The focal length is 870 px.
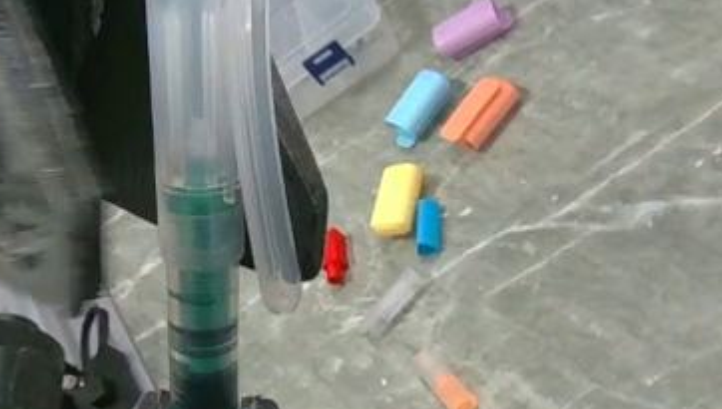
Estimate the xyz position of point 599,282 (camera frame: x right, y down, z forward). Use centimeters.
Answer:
(10.8, 3.7, 41.1)

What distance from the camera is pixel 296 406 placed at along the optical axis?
0.47 metres

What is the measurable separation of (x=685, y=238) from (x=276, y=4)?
338 millimetres

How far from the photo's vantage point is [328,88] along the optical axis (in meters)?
0.58

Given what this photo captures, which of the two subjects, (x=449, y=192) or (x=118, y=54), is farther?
(x=449, y=192)

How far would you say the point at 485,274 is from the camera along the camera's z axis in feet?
1.47

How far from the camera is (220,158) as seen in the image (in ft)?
0.36

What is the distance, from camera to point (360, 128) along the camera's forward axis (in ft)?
1.85

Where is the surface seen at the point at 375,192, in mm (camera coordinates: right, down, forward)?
(7, -6, 525)

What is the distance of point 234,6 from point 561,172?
0.37 metres

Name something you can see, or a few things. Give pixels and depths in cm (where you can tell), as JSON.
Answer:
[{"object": "clear cap", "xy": [198, 22]}, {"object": "green pen", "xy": [202, 314], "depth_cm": 11.2}]

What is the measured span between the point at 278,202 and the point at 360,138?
0.45 metres

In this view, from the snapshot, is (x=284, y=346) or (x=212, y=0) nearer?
(x=212, y=0)

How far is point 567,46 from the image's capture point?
0.50 meters

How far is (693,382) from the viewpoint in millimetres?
363

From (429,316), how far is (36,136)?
373 mm

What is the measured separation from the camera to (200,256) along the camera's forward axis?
111mm
